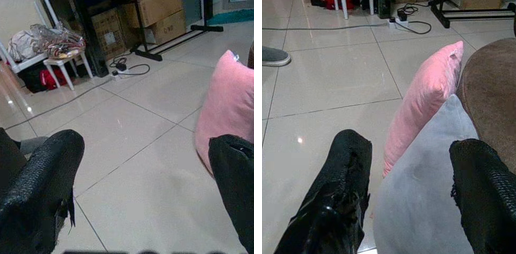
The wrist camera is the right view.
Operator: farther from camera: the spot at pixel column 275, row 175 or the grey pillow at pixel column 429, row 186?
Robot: The spot at pixel column 275, row 175
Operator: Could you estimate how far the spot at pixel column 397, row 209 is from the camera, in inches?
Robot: Roughly 14.2 in
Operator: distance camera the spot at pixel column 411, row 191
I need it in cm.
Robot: Roughly 33.2 cm
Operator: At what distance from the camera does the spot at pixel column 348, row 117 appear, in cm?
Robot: Roughly 88.8 cm
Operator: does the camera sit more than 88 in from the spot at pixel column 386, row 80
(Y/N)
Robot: N
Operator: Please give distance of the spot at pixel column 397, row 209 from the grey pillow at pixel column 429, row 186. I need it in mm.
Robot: Roughly 87 mm
